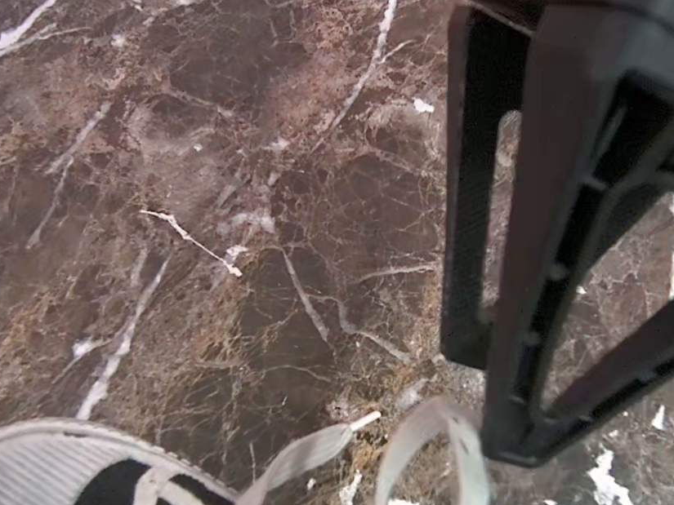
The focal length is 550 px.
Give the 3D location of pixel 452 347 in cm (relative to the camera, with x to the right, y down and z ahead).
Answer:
(3.1, 2.4, 14.3)

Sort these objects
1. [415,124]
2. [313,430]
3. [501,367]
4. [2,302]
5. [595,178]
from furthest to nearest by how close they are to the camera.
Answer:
[415,124] > [2,302] > [313,430] > [501,367] > [595,178]

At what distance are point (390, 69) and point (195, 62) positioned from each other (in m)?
0.101

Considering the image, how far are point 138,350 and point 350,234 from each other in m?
0.101

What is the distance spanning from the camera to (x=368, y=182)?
0.879 ft

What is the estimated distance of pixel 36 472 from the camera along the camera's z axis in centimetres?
15.6

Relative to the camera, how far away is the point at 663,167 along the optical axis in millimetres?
78

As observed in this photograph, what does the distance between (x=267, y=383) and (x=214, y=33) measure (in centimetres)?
19.1

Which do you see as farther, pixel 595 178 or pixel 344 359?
pixel 344 359

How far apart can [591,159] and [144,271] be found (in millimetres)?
202

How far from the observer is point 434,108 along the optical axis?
29.4cm

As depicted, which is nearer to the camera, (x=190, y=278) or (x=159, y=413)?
(x=159, y=413)

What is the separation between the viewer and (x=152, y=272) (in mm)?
240

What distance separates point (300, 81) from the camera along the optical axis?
0.988ft

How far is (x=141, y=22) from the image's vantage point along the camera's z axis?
1.052 ft

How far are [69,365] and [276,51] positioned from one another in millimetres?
183

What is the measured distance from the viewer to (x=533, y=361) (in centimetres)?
10.0

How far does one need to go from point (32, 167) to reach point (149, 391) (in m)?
0.121

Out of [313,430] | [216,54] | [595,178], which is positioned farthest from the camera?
[216,54]

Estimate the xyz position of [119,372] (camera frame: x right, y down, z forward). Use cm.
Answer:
(-8.5, 4.5, 21.6)

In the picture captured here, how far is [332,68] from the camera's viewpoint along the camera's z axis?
307mm

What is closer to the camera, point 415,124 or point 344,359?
point 344,359

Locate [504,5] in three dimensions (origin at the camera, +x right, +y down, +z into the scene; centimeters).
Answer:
(3.2, -4.3, 11.0)
